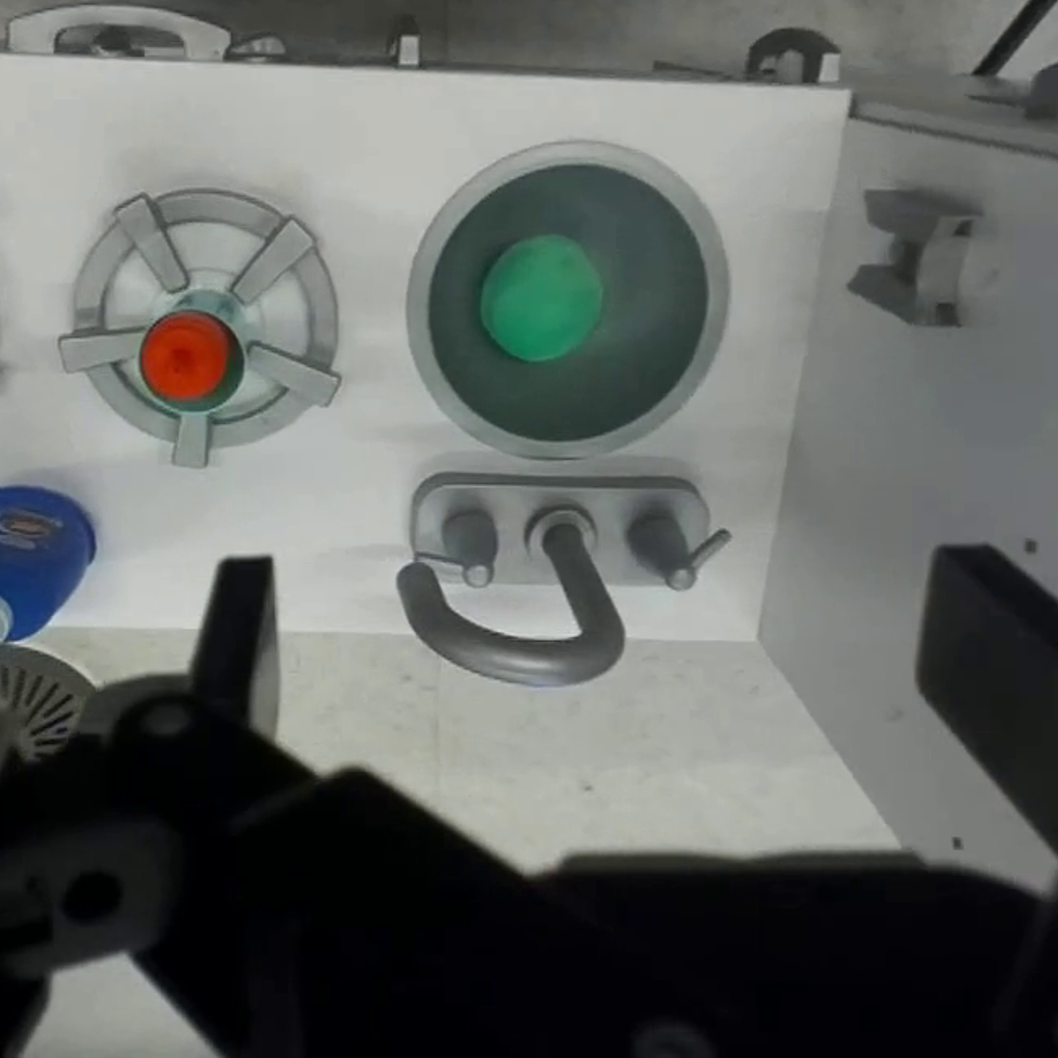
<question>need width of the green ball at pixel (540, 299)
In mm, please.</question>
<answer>62</answer>
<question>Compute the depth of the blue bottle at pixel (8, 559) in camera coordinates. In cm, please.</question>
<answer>59.5</answer>
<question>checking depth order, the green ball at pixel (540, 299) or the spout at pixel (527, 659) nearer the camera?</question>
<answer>spout</answer>
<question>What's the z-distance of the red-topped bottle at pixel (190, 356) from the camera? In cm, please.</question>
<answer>56.4</answer>
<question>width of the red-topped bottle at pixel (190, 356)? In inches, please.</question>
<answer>1.9</answer>
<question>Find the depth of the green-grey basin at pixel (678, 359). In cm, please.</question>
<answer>62.3</answer>
